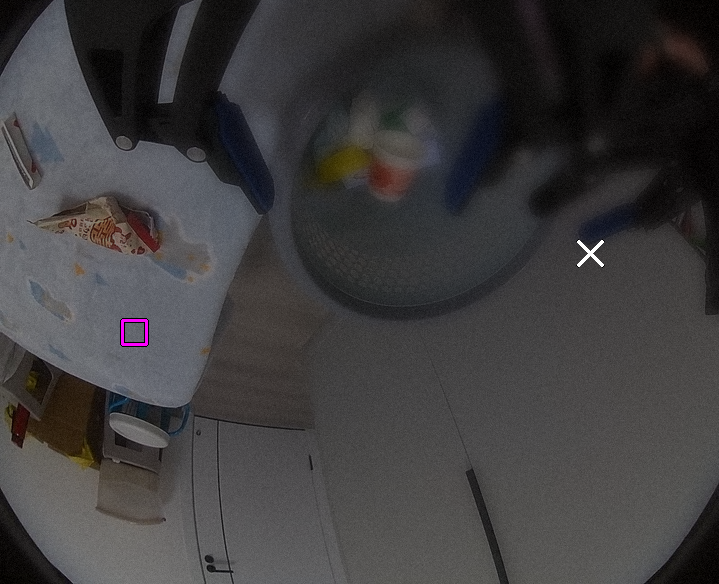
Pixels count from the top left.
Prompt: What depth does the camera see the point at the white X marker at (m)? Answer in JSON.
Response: {"result_m": 0.318}

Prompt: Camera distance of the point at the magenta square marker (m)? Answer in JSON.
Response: {"result_m": 0.231}

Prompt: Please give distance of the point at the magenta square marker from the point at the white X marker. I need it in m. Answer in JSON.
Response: {"result_m": 0.632}

